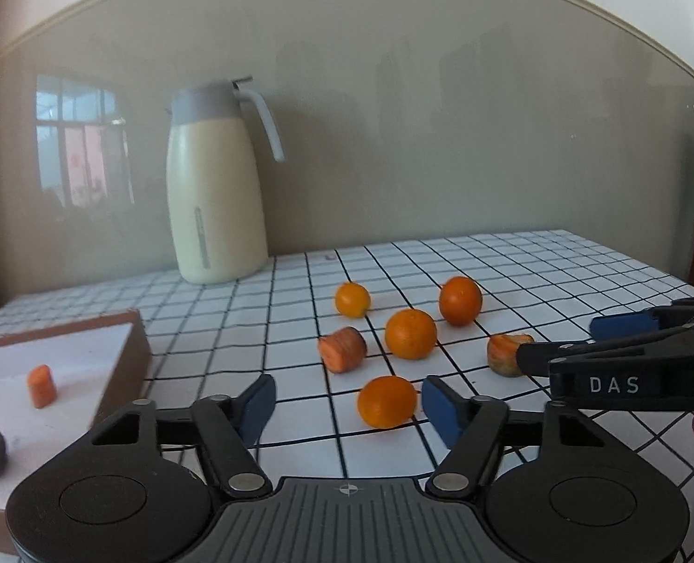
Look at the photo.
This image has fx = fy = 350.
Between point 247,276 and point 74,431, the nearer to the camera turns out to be point 74,431.
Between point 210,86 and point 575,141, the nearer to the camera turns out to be point 210,86.
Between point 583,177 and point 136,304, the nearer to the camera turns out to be point 136,304.
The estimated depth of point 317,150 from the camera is 52 centimetres.
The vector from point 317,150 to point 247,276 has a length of 23 centimetres.
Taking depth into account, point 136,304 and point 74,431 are 25 centimetres apart.
